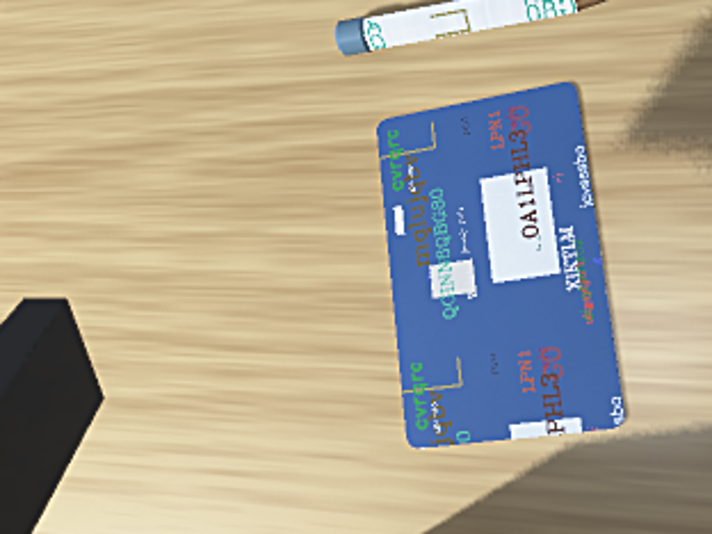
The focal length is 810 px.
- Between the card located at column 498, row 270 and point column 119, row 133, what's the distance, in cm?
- Approximately 12.3 cm
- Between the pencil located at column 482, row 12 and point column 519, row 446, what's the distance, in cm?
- Approximately 10.8 cm
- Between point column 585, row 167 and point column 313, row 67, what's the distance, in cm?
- Approximately 8.2 cm
